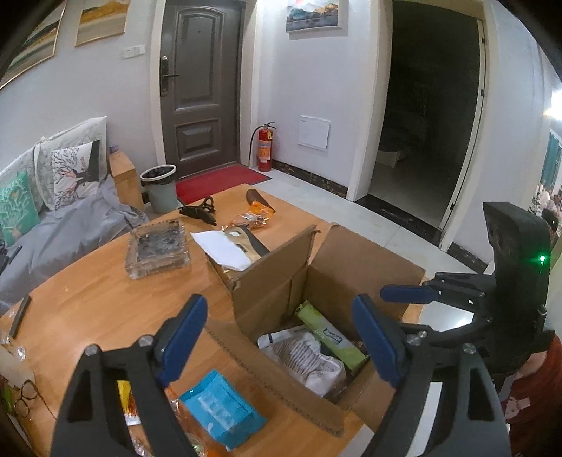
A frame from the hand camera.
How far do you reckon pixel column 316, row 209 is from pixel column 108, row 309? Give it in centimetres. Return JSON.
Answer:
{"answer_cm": 150.6}
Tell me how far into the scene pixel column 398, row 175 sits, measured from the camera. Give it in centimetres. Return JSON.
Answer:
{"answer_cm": 251.1}
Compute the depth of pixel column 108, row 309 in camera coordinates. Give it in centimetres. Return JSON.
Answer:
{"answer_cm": 32.5}
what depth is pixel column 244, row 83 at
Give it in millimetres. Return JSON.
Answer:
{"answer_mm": 1801}
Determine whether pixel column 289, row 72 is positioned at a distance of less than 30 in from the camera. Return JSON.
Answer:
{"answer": false}
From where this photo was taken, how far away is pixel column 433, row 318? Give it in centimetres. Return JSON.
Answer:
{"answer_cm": 83.2}
